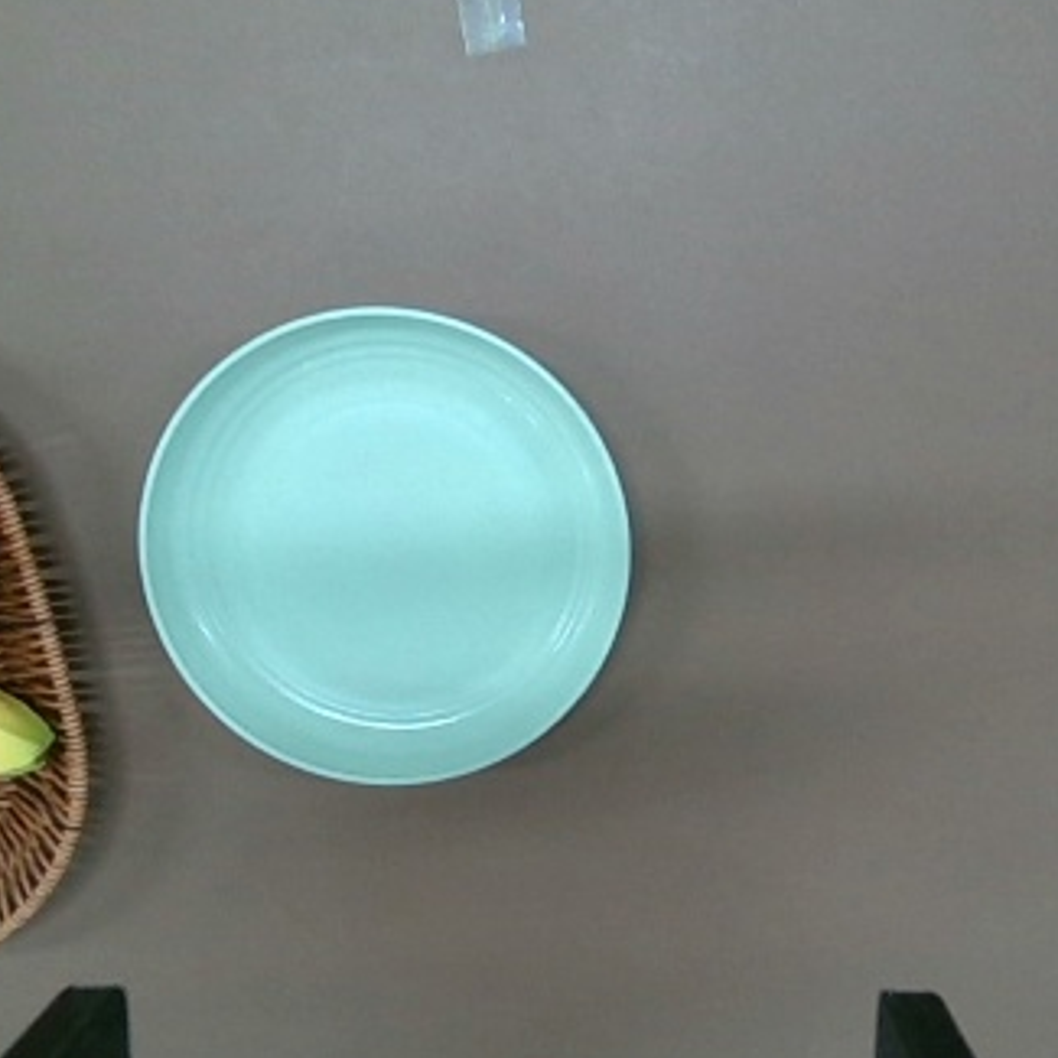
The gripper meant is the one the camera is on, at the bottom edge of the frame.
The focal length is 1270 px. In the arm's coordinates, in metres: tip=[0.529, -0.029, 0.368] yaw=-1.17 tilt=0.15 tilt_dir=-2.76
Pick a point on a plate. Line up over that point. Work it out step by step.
Plate: pixel (385, 545)
Spot straight below the gripper: (563, 482)
Gap right in the picture ≈ -0.075 m
Gap up in the picture ≈ -0.026 m
Picture right, in the arm's axes = (cos(yaw), sin(yaw)) = (cos(-1.17), sin(-1.17)) = (0.390, -0.921)
Picture up, in the arm's axes = (-sin(yaw), cos(yaw)) = (0.921, 0.390)
Move = gap right × picture right + gap up × picture up = -0.075 × (0.390, -0.921) + (-0.026) × (0.921, 0.390) = (-0.053, 0.059) m
New position = tip + move = (0.529, -0.029) + (-0.053, 0.059) = (0.476, 0.030) m
Distance to move = √((-0.053)² + 0.059²) = 0.079 m
Lined up already (within 0.02 m)? 0.079 ≥ 0.02, so no
